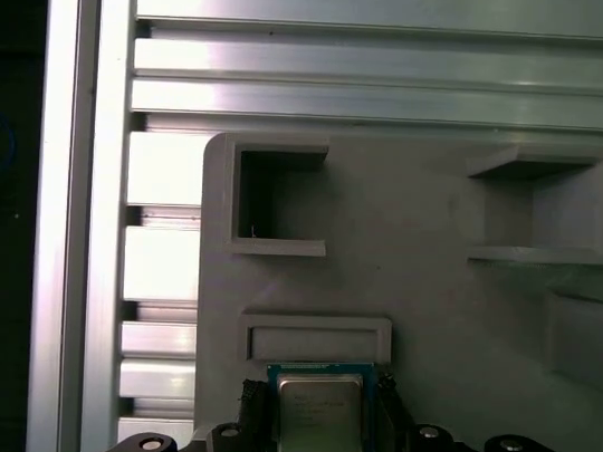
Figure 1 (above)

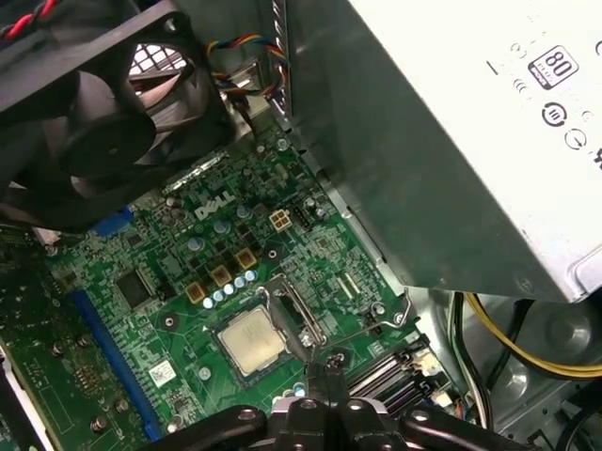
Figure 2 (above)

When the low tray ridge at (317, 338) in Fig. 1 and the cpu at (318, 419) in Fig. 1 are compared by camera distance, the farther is the low tray ridge.
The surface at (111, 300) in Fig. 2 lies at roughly 22.8 centimetres from the camera.
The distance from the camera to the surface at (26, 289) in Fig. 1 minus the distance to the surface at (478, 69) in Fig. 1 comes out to 81.9 centimetres.
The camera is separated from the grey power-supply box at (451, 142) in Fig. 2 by 9.5 centimetres.
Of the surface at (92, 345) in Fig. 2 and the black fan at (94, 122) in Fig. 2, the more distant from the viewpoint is the surface at (92, 345) in Fig. 2.
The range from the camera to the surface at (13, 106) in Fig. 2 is 9.4 centimetres.
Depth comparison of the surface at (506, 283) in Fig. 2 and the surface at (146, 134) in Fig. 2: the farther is the surface at (146, 134) in Fig. 2.
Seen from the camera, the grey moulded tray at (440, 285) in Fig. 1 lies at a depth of 18.0 centimetres.
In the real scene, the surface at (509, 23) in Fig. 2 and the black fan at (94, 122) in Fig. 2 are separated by 12.9 centimetres, point to point.
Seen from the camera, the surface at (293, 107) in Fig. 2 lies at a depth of 22.4 centimetres.
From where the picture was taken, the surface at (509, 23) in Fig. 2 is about 9.8 centimetres away.
